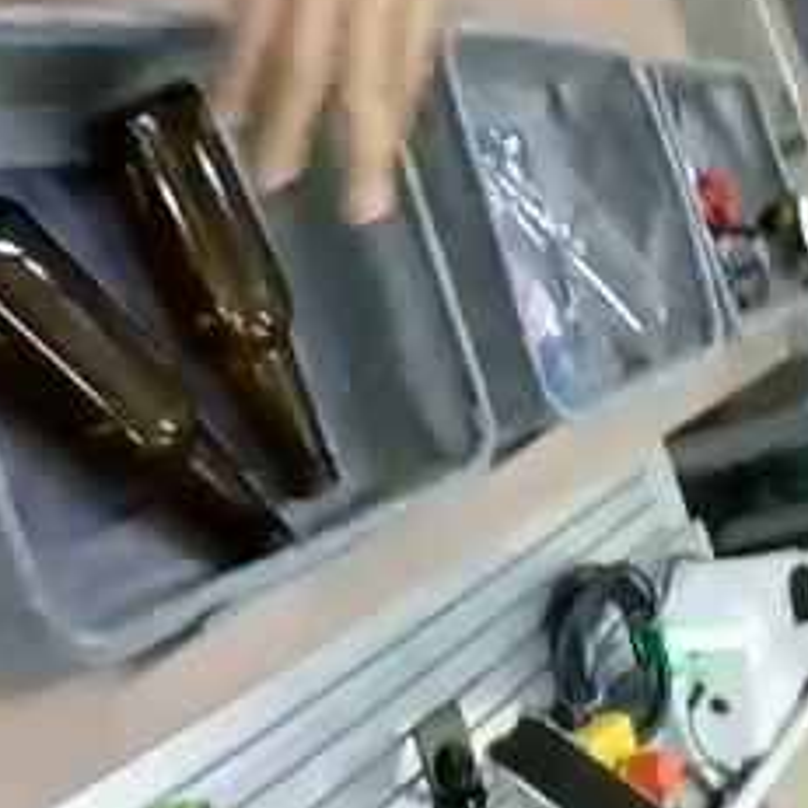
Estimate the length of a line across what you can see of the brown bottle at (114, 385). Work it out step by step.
Physical size ~ 5.3 cm
Opposite edges: (55, 442), (154, 348)
Size in the image = sqrt((154 - 55)**2 + (442 - 348)**2) = 137 px
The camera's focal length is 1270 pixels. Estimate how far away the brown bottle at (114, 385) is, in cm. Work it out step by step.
Distance from the camera = focal length * physical size / size in the image = 1270 * 5.3 / 137 = 49.1 cm
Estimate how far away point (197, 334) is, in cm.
53.8
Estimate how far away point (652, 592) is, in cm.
110.7
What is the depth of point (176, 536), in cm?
53.0
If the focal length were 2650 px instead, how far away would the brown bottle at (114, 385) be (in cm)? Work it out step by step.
Distance from the camera = focal length * physical size / size in the image = 2650 * 5.3 / 137 = 102.5 cm
